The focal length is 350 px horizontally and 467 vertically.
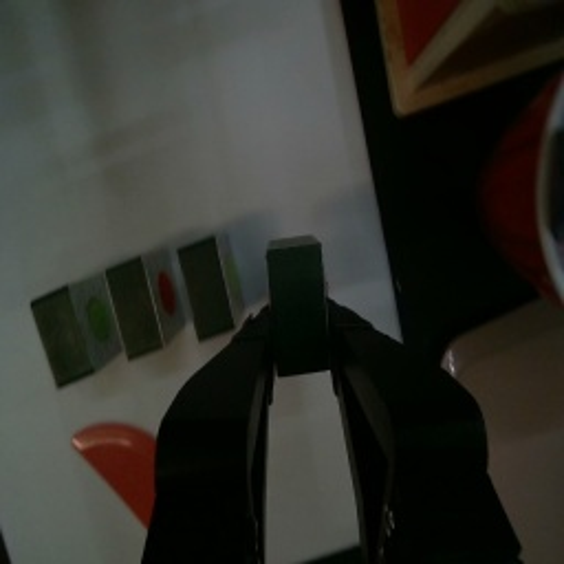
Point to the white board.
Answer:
(177, 133)

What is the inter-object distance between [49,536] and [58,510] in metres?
0.016

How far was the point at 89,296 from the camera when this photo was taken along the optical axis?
18.6 centimetres

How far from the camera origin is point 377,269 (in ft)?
0.667

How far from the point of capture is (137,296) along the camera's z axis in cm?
17.0

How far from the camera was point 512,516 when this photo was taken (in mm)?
222

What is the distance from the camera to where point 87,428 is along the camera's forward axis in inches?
8.43

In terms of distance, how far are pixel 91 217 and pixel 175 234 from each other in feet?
0.162

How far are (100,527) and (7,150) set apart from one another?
0.182 meters

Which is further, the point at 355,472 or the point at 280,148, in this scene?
the point at 280,148

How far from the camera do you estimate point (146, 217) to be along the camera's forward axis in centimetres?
19.9

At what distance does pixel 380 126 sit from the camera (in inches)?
7.64

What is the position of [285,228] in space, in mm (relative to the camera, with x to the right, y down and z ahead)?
(1, -24, 200)

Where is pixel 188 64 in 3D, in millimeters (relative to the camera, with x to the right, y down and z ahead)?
(-53, -90, 190)

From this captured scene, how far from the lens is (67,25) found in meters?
0.187

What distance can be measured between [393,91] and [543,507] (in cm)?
21.9

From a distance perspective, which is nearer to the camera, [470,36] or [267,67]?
[470,36]

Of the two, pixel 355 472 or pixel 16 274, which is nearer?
pixel 355 472
